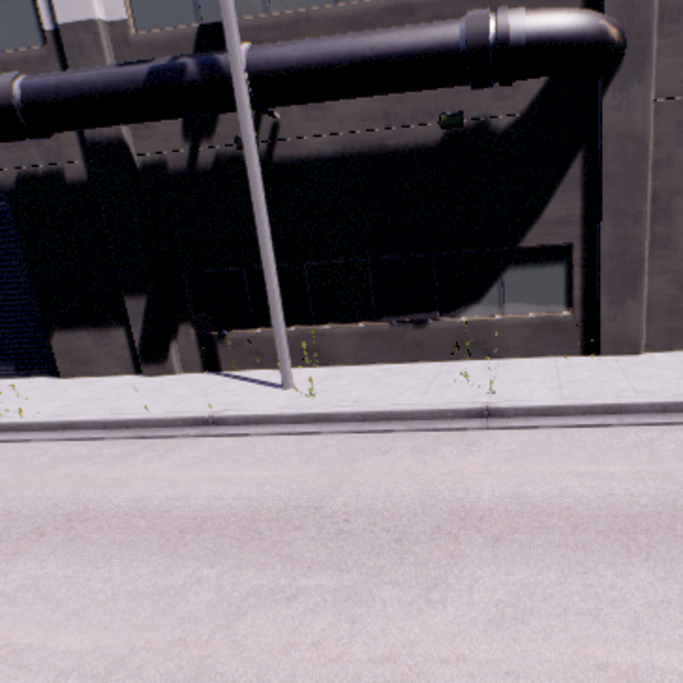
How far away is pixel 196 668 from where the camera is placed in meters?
4.57

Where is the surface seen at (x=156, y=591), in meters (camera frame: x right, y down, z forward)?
(-1.76, 2.47, 5.85)

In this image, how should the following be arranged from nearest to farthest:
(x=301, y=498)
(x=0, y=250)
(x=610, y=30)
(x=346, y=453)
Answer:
(x=301, y=498), (x=346, y=453), (x=610, y=30), (x=0, y=250)

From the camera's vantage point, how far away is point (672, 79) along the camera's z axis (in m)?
11.6

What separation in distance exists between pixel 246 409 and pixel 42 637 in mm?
6207

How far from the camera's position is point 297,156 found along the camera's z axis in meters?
14.1

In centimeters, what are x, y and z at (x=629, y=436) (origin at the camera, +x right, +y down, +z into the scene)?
(431, 142, 830)

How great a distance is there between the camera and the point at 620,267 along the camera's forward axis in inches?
479

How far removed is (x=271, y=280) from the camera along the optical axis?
41.0 feet

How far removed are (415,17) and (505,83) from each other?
2.55 m

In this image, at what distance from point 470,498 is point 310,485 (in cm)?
226

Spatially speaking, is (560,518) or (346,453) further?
(346,453)

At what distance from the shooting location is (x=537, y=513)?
6.30 metres

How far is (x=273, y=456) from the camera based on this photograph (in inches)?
372

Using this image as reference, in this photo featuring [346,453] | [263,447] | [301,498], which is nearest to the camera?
[301,498]

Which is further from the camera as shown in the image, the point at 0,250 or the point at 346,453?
the point at 0,250

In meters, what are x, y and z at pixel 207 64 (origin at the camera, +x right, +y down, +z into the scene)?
(-2.32, -4.96, 12.87)

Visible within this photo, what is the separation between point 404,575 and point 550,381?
21.8 feet

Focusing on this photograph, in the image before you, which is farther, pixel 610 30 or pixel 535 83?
pixel 535 83

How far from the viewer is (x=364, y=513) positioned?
6951mm

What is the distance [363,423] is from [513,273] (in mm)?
5281

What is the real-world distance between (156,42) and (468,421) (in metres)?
10.5

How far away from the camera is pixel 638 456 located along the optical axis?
748 centimetres
